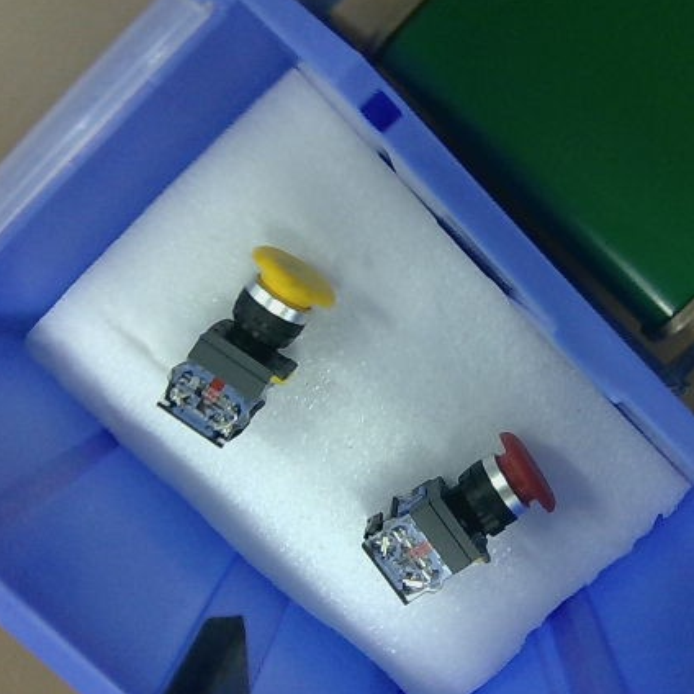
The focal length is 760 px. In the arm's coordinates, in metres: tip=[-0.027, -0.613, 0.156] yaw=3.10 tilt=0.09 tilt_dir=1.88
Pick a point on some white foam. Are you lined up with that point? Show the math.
White foam: at (421, 365)
Spot straight below the gripper: (432, 430)
Gap right in the image ≈ -0.004 m
Gap up in the image ≈ 0.027 m
Image right, in the arm's axes = (cos(yaw), sin(yaw)) = (cos(3.10), sin(3.10)) = (-0.999, 0.042)
Image up, in the arm's axes = (-sin(yaw), cos(yaw)) = (-0.042, -0.999)
Move = gap right × image right + gap up × image up = -0.004 × (-0.999, 0.042) + 0.027 × (-0.042, -0.999) = (0.003, -0.027) m
Target = tip + move = (-0.027, -0.613) + (0.003, -0.027) = (-0.024, -0.640) m
Distance to move = √(0.003² + (-0.027)²) = 0.027 m
Lined up (within 0.02 m)? 0.027 ≥ 0.02, so no
